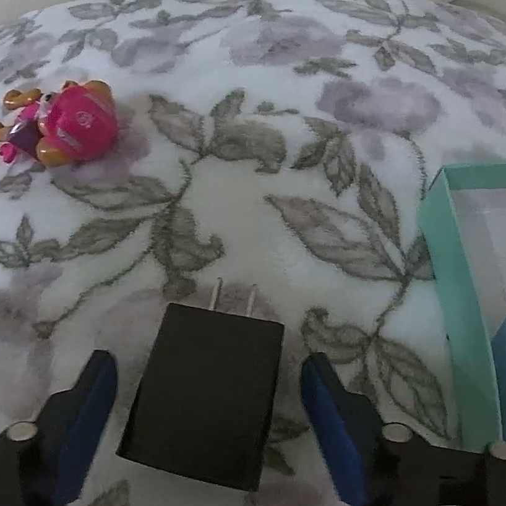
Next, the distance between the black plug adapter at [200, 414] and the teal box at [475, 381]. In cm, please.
Approx. 9 centimetres.
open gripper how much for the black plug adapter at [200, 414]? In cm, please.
Approx. 4 centimetres.
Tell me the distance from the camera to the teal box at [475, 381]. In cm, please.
Approx. 10 centimetres.
